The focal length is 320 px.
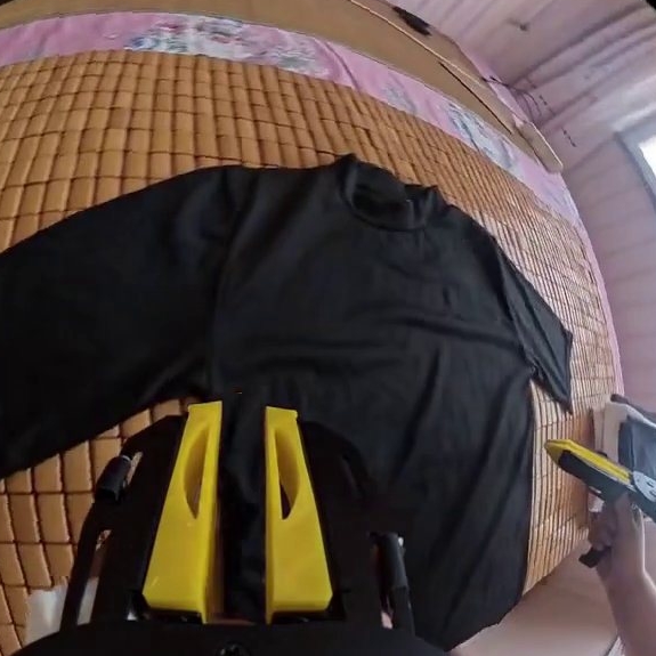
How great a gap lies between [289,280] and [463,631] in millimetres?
520

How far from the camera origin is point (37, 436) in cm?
16.5

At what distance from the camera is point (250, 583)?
0.211 meters

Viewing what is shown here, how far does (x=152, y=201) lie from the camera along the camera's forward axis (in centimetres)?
27.7

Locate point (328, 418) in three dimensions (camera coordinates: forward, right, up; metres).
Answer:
(0.297, 0.002, -0.084)

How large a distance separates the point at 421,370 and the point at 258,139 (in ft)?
1.115

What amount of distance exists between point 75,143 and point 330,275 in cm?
32.3

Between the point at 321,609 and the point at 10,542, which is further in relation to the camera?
the point at 10,542

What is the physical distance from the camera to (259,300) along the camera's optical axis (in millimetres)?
297

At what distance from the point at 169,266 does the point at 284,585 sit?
0.276 metres

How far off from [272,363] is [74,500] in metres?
0.208

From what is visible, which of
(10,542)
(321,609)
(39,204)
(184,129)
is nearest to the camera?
(321,609)

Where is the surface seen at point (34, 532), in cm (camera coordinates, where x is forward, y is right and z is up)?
(13.7, -22.0, -14.8)

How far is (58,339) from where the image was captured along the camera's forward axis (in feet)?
0.650

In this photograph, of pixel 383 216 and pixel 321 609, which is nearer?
pixel 321 609

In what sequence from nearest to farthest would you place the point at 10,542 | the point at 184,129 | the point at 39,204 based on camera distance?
the point at 10,542, the point at 39,204, the point at 184,129

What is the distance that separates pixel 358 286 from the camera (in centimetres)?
36.3

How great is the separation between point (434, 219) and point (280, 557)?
1.623 feet

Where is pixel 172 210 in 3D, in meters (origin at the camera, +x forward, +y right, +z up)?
(0.284, -0.143, 0.122)

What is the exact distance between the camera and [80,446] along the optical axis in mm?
182

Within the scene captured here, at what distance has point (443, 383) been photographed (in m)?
0.385

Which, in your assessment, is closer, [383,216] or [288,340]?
[288,340]

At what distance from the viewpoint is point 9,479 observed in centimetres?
14.1
